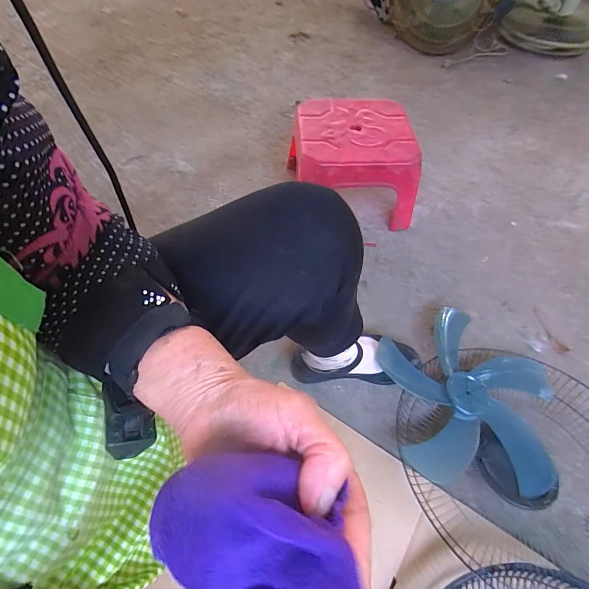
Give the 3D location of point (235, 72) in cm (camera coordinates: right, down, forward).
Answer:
(-23.8, -89.7, 141.4)

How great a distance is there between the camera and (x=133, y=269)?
26.1 cm

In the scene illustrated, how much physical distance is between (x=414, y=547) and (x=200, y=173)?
1000mm

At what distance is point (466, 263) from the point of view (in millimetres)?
843

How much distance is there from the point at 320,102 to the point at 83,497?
0.930 meters

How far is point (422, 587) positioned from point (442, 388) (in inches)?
11.38

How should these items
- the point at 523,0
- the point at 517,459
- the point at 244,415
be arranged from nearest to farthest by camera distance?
1. the point at 244,415
2. the point at 517,459
3. the point at 523,0

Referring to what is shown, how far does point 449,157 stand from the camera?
3.610 ft

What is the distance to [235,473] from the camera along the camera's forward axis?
14.8 cm

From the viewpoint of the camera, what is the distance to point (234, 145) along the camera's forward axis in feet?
3.691

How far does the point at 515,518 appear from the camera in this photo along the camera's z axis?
55.8 cm

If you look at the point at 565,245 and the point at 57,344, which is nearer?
the point at 57,344

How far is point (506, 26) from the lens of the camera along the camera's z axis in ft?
4.641

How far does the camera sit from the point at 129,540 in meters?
0.333

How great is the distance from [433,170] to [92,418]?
1065mm

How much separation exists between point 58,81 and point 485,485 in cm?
73.7

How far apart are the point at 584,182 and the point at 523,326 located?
22.57 inches

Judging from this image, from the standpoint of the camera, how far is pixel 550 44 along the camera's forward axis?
1.436 metres

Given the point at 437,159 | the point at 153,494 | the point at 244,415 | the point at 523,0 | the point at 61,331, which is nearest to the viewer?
the point at 244,415

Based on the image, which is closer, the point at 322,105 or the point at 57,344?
the point at 57,344

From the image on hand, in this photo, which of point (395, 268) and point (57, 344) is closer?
point (57, 344)

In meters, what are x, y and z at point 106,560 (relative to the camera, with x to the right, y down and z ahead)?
(-0.172, 0.243, 0.321)

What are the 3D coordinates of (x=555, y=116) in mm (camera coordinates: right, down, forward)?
(914, -623, 1230)
